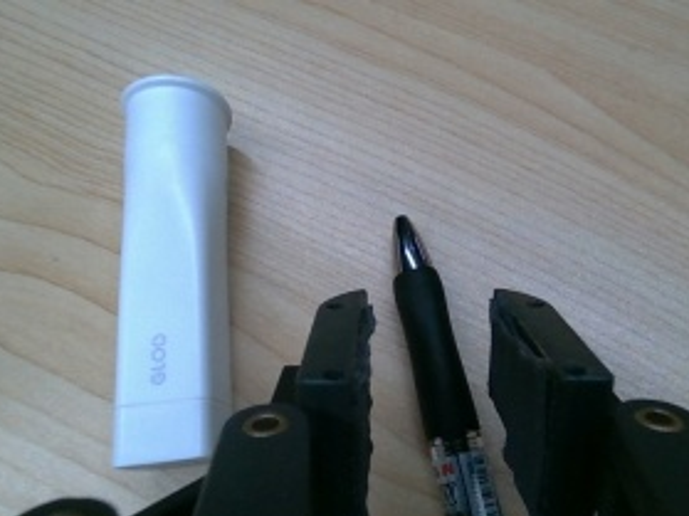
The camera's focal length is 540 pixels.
Is the white tube at [174, 327]'s pixel x-coordinate less than half the image width?
Answer:
yes
Imagine showing someone this image flipped left-to-right; which object would they see farther right, the white tube at [174, 327] or the pen at [443, 393]?
Answer:
the white tube
